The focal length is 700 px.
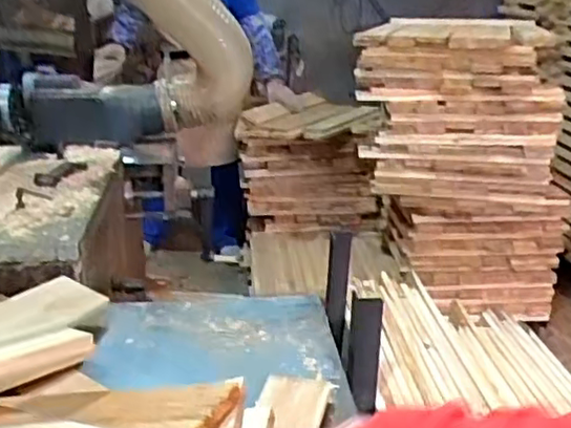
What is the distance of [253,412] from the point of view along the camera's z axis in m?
0.61

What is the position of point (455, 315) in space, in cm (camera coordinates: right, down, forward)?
(36.0, 21.5, 147.4)

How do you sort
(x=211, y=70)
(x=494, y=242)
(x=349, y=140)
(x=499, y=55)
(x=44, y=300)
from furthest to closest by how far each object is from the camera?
(x=349, y=140) > (x=494, y=242) > (x=499, y=55) > (x=211, y=70) > (x=44, y=300)

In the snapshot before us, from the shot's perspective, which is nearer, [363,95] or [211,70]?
[211,70]

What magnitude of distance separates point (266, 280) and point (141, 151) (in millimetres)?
870

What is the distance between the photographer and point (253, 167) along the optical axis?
2.75 meters

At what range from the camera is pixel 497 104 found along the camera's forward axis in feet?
6.27

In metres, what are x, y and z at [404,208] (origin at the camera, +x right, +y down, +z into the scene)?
(0.359, -0.017, 2.096)

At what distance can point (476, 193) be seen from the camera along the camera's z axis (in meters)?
2.01

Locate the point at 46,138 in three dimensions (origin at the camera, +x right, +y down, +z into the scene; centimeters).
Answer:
(-56.3, -17.7, 167.6)

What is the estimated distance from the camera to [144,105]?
5.373ft

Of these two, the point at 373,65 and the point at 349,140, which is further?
the point at 349,140

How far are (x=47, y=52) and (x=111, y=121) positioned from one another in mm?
503

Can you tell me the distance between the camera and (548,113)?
1952 mm

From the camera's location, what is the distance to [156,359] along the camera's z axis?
1.01 m

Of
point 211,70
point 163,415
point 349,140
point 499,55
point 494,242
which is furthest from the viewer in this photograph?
point 349,140

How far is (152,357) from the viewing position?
1.01 meters

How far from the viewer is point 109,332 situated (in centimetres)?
102.5

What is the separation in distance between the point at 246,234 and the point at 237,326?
1824 mm

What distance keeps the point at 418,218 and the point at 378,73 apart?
1.535 feet

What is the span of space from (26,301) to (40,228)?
0.697ft

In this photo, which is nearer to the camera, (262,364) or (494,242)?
(262,364)

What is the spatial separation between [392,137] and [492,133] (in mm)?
280
